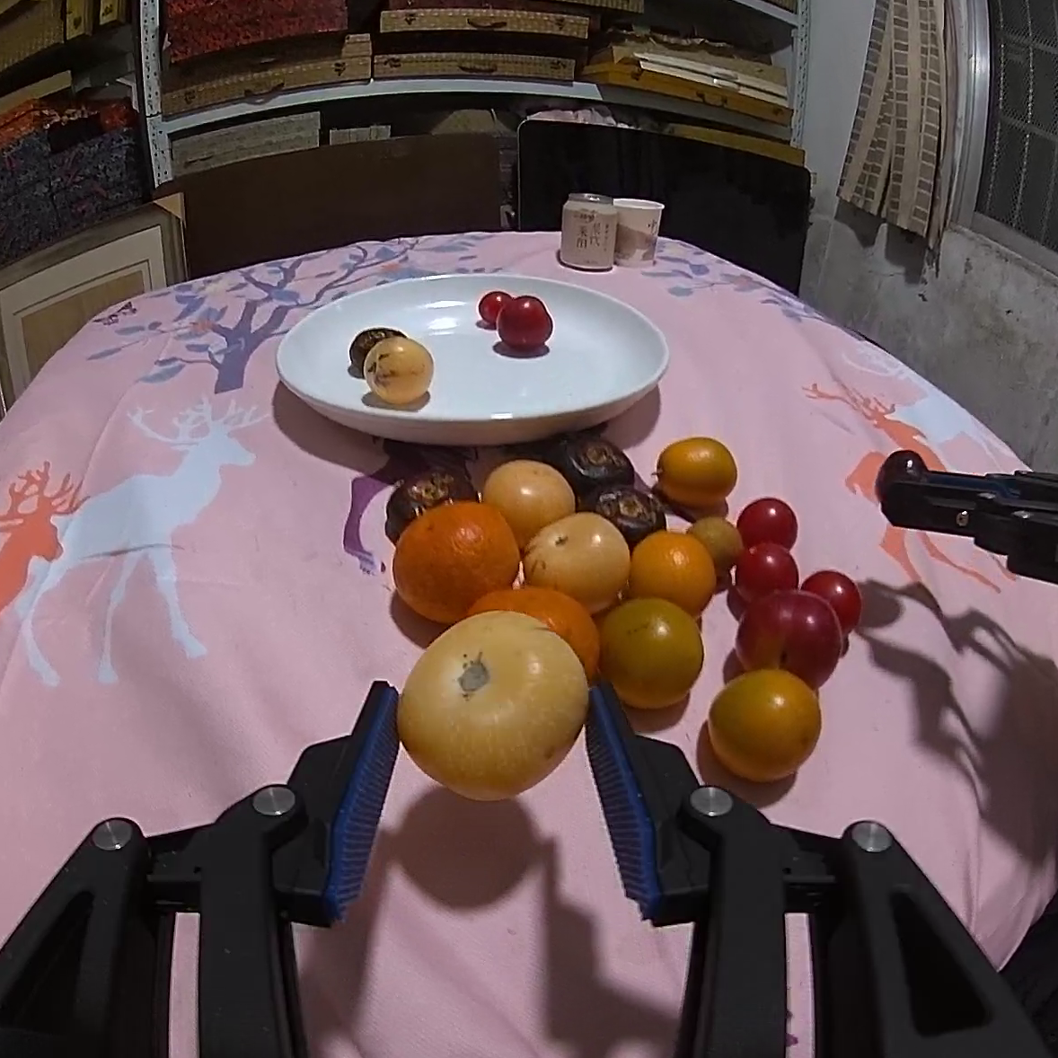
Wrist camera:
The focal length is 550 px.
**To get the large orange at column 455, row 555 onto the white plate at column 605, row 357, is the required image direction down or up?**
Up.

**Using the large orange at column 455, row 555 as the baseline, is the white plate at column 605, row 357 farther from the camera or closer to it?**
Farther.

**Starting from the white plate at column 605, row 357, which way in the image do you go to reach the big yellow fruit at column 496, row 697: up or down?**
Down.

